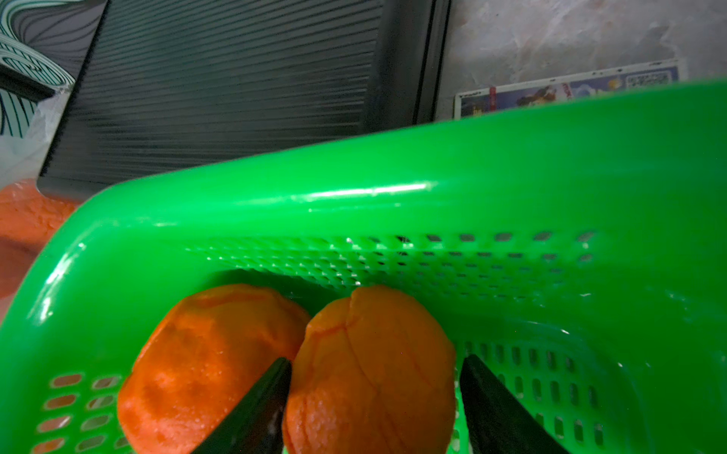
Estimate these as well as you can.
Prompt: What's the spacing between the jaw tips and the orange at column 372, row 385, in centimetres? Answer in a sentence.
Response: Measured at the fingertips, my distance to the orange at column 372, row 385 is 2.3 centimetres.

